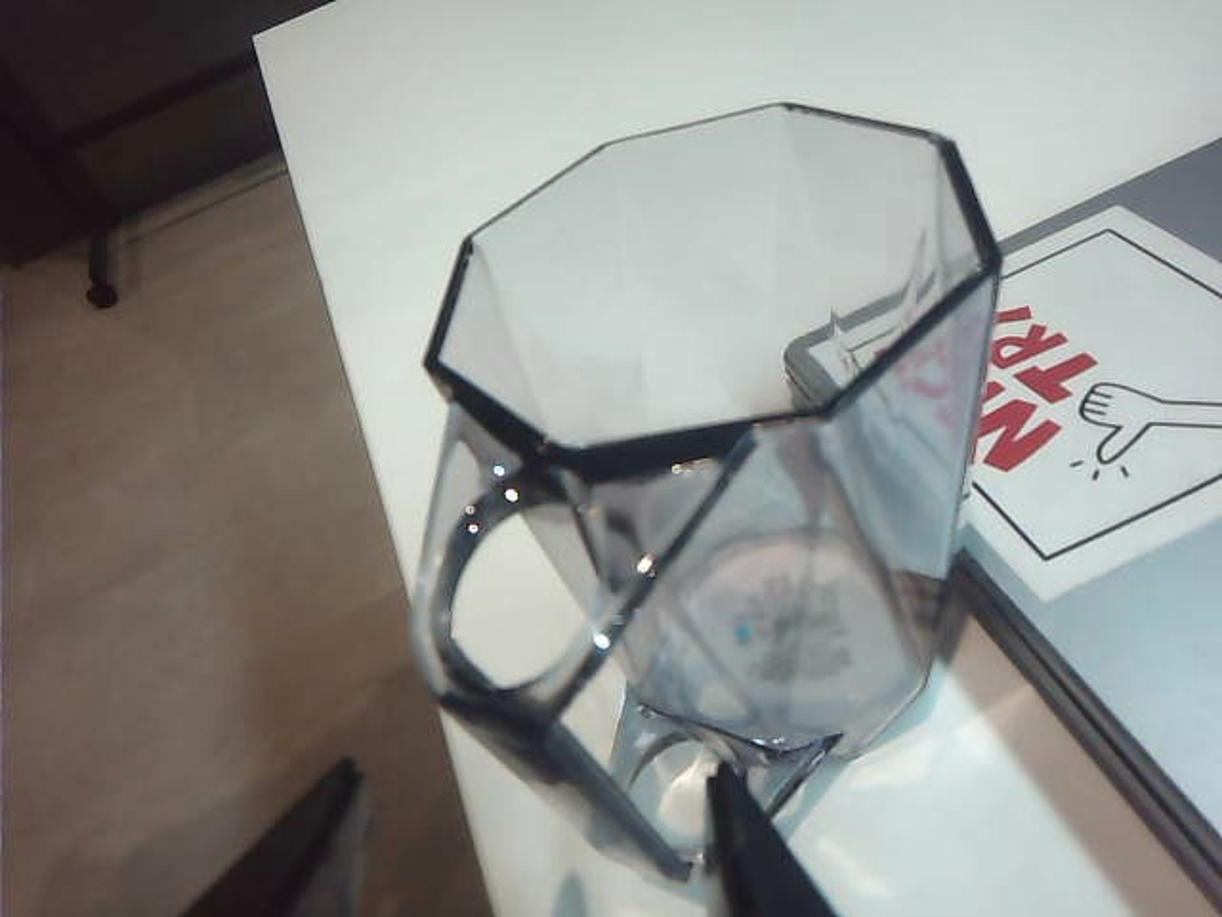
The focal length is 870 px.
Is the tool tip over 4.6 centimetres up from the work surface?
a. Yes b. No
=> a. Yes
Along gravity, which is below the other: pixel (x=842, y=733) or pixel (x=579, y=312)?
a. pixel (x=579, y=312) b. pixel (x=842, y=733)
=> b. pixel (x=842, y=733)
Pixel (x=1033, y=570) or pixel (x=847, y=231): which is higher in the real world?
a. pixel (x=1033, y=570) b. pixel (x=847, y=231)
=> b. pixel (x=847, y=231)
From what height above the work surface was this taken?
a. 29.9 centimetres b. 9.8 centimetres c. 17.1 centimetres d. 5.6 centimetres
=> c. 17.1 centimetres
